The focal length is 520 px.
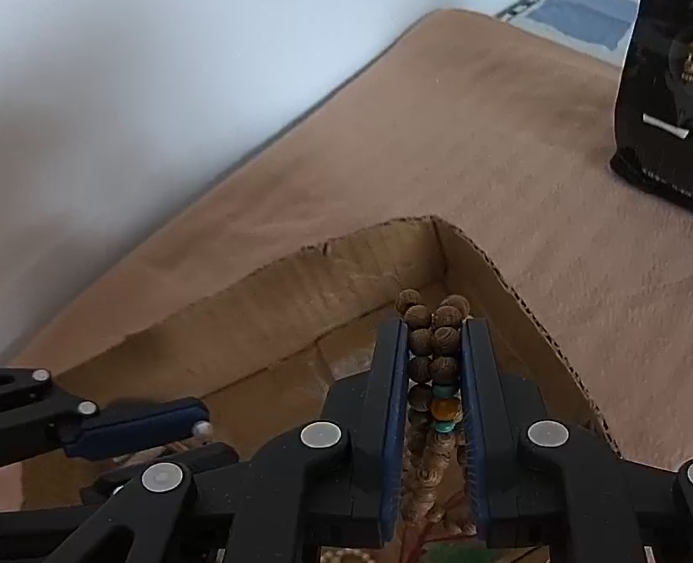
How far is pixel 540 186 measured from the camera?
319mm

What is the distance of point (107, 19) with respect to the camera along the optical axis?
28.9 centimetres

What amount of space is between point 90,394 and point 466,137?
30.4cm

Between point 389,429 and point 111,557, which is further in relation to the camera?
point 389,429

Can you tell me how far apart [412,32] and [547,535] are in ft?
1.49

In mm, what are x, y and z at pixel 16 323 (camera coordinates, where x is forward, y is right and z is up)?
(363, -271, -44)

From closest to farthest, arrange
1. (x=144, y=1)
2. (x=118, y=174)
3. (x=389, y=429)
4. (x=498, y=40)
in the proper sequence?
(x=389, y=429) < (x=144, y=1) < (x=118, y=174) < (x=498, y=40)

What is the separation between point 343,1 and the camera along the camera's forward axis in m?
0.39

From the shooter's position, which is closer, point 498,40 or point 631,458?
point 631,458

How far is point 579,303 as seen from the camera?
26.7 cm

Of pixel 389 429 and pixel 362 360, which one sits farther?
pixel 362 360

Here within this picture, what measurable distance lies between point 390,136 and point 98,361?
261mm

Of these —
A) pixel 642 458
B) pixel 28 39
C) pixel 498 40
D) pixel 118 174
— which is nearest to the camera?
pixel 642 458

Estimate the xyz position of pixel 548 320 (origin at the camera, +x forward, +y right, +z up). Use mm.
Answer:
(268, 109, -24)

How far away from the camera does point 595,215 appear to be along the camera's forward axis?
0.29 m

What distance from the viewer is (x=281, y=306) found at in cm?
26.7

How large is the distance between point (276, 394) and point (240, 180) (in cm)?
18.1

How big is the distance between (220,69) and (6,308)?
25.6cm

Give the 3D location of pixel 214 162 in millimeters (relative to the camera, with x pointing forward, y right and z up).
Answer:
(404, -109, 93)

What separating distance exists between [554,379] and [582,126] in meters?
0.23

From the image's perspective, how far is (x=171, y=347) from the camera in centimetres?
26.1

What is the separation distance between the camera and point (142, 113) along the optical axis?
0.34 metres

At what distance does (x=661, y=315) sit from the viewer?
0.813 feet
